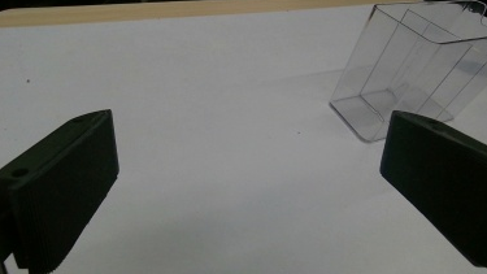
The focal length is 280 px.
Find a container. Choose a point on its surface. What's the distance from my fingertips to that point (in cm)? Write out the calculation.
Where the fingertips would meet: pixel (256, 134), depth ~ 11.2 cm
Container: pixel (409, 65), depth ~ 20.1 cm
Forward = object depth - fingertip depth = 20.1 - 11.2 = 8.9 cm
Right of the fingertips ~ 11.9 cm
Down from the fingertips ~ -4.4 cm
Straight-line distance = sqrt(forward**2 + right**2 + down**2) = sqrt(8.9**2 + 11.9**2 + (-4.4)**2) = 15.5 cm
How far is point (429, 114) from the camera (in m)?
0.259
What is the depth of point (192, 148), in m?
0.225
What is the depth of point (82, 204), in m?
0.072
